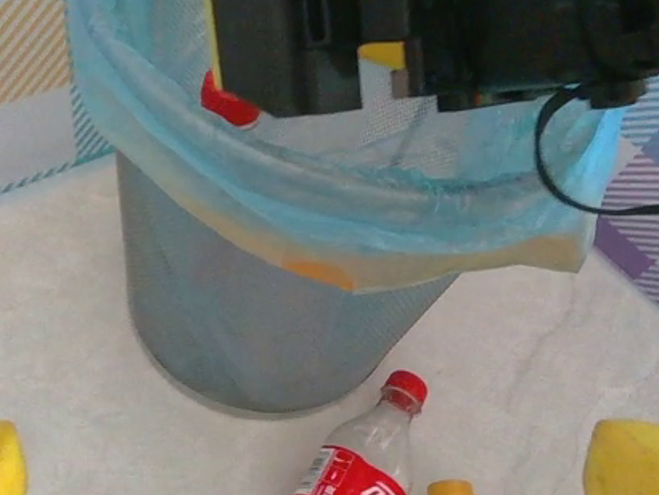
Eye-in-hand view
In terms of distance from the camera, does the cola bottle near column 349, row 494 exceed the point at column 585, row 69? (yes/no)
Yes

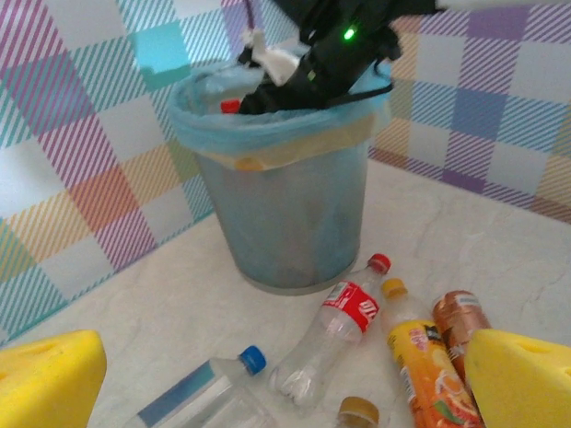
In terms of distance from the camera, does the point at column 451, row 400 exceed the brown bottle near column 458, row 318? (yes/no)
No

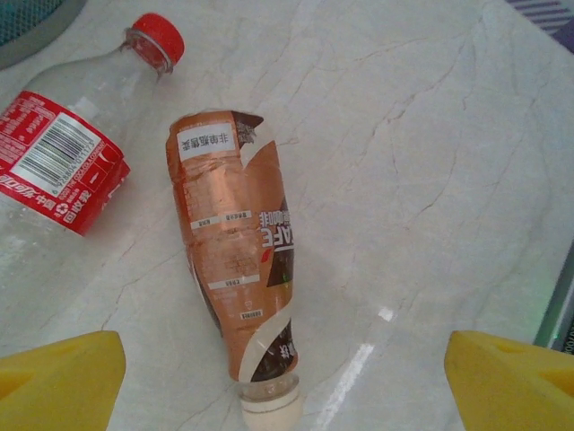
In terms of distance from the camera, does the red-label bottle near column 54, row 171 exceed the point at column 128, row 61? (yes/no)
No

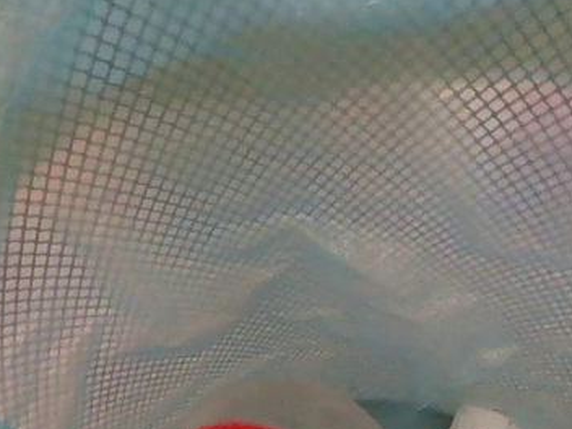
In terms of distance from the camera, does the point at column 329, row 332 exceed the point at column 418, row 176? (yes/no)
Yes

